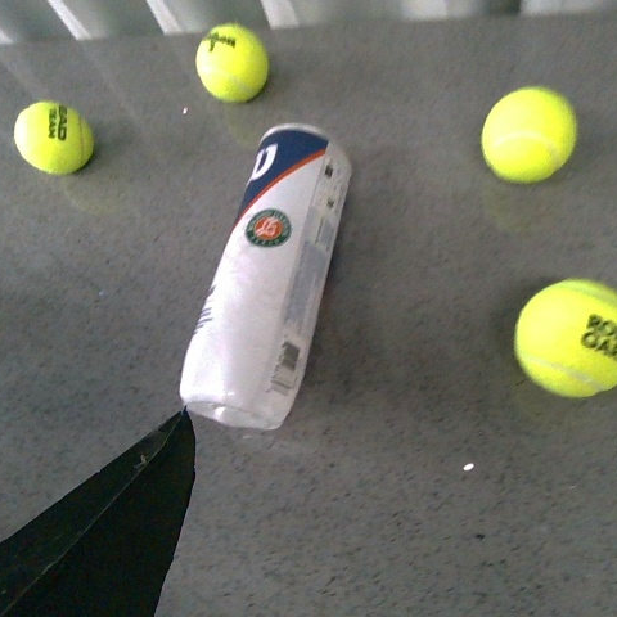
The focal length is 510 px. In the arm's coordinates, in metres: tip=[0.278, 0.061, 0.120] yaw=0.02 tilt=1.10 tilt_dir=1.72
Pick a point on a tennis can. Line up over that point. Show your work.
Tennis can: pixel (274, 280)
Where the gripper would land: (459, 564)
Error right in the image ≈ -0.096 m
Error up in the image ≈ 0.153 m
Image right, in the arm's axes = (cos(yaw), sin(yaw)) = (cos(0.02), sin(0.02)) = (1.000, 0.020)
Image up, in the arm's axes = (-sin(yaw), cos(yaw)) = (-0.020, 1.000)
Move = error right × image right + error up × image up = -0.096 × (1.000, 0.020) + 0.153 × (-0.020, 1.000) = (-0.099, 0.151) m
New position = tip + move = (0.278, 0.061) + (-0.099, 0.151) = (0.179, 0.212) m
Distance to move = √((-0.099)² + 0.151²) = 0.181 m
Lined up to begin with (within 0.02 m)? 0.181 ≥ 0.02, so no
